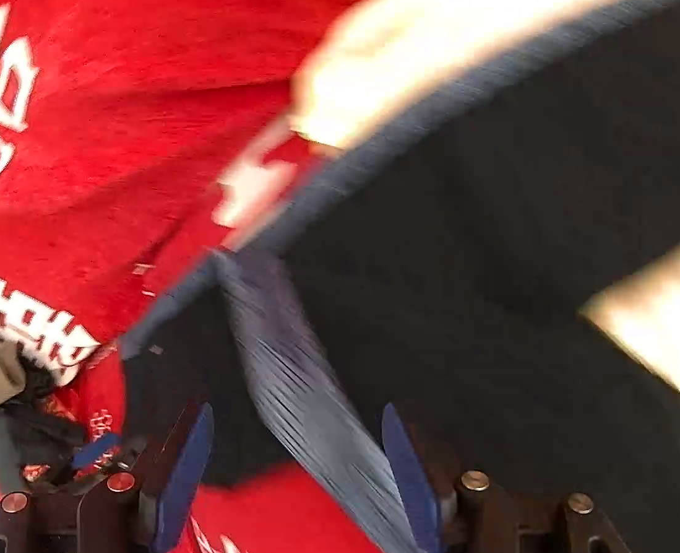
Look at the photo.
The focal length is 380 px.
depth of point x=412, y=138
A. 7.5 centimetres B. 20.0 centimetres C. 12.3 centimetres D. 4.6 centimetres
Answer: B
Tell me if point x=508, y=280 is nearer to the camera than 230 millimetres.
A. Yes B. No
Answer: A
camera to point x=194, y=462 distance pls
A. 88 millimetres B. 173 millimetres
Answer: A
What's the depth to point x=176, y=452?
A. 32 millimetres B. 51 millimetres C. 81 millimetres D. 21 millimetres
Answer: C
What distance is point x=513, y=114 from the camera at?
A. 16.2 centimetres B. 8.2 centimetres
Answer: A
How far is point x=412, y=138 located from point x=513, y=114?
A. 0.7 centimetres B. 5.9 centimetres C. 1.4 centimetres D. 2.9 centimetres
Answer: B
